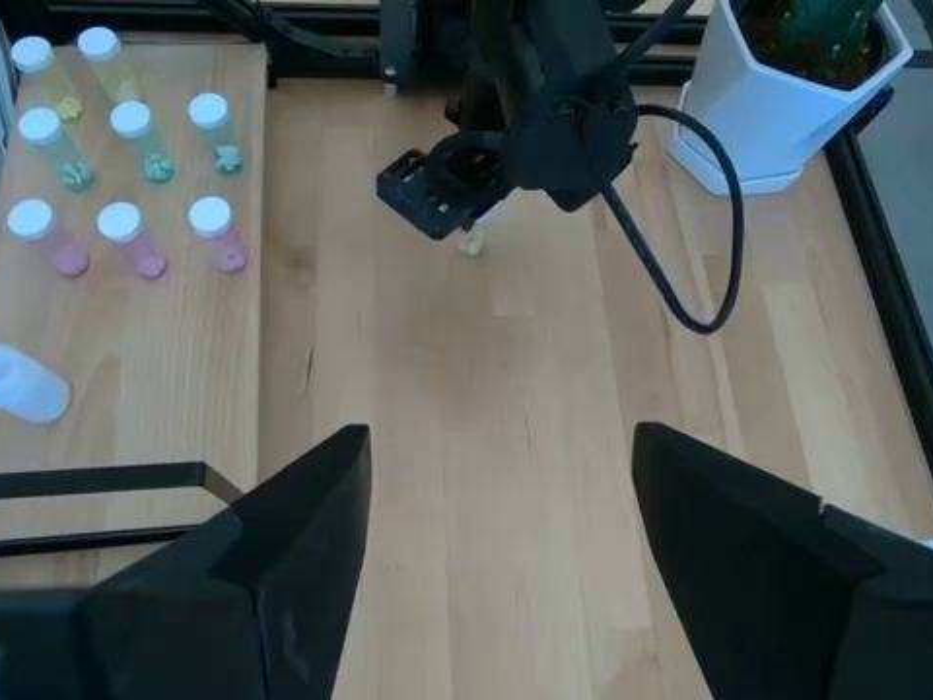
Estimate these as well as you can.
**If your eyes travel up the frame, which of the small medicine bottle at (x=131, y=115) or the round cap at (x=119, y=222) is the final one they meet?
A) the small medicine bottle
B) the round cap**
A

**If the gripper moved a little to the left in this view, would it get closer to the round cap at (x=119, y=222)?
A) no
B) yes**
B

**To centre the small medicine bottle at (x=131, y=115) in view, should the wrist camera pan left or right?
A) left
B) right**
A

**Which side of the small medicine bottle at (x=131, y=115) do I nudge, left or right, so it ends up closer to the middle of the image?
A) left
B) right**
A

